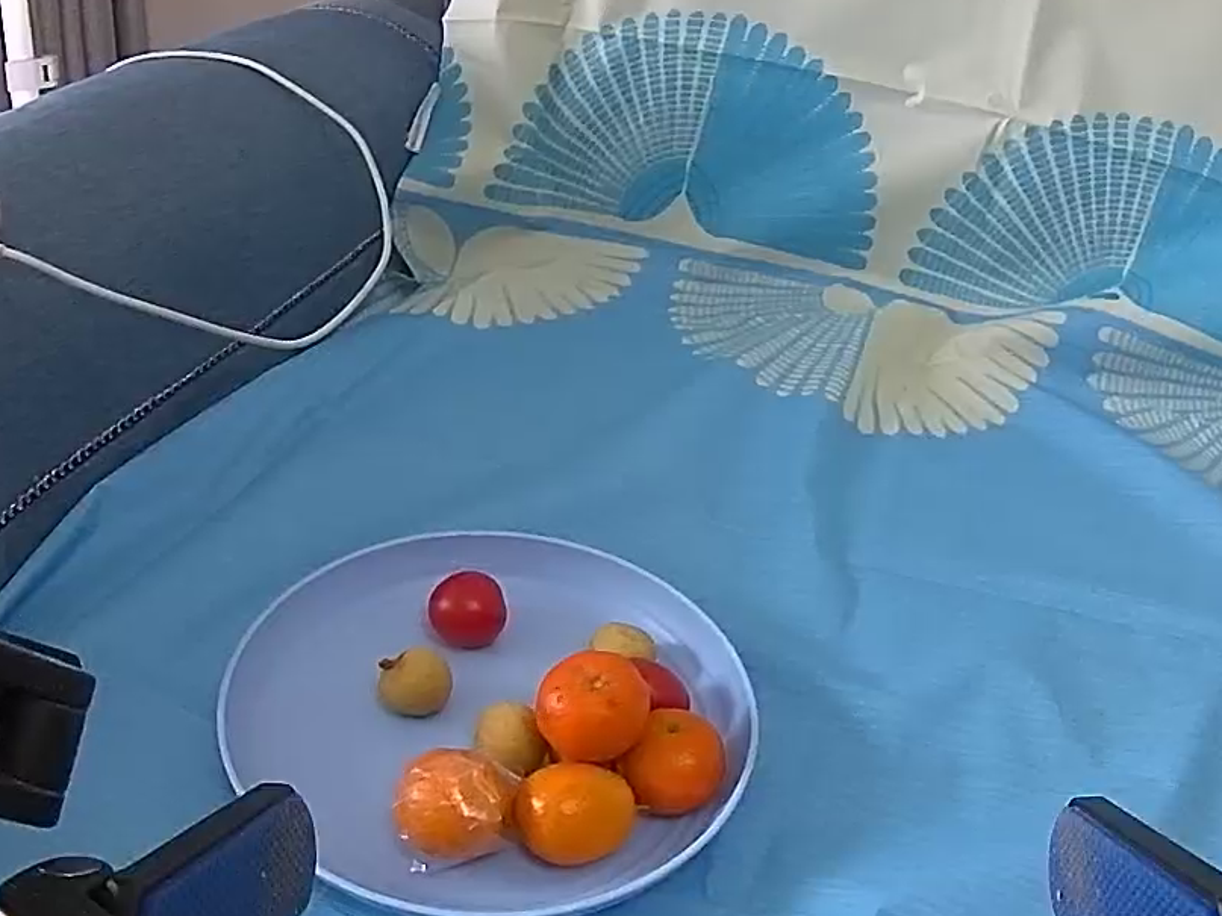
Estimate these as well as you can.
can you tell me if the orange at (573,813) is down or up from the red tomato at (464,607) in the picture?
(A) down
(B) up
A
Is the orange at (573,813) narrower than 1 inch or not?
(A) Yes
(B) No
B
The orange at (573,813) doesn't move. Which way, right or left, does the pale blue plate at (296,704) need to travel in the image to reach it?
(A) right
(B) left
A
